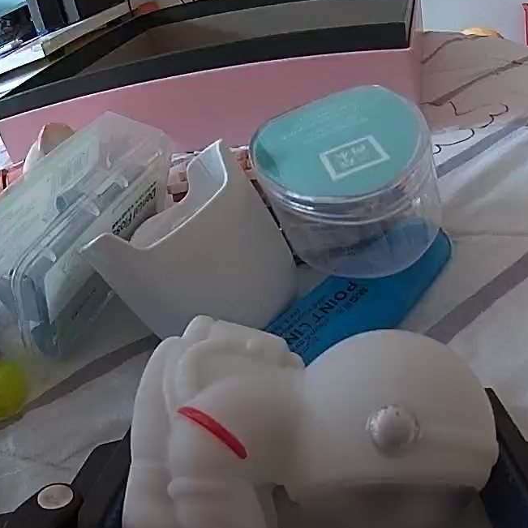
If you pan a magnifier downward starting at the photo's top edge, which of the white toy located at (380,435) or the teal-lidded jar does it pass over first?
the teal-lidded jar
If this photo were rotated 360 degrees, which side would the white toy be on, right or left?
right
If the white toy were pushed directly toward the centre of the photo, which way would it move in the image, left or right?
left
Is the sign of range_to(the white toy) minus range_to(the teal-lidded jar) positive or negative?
negative
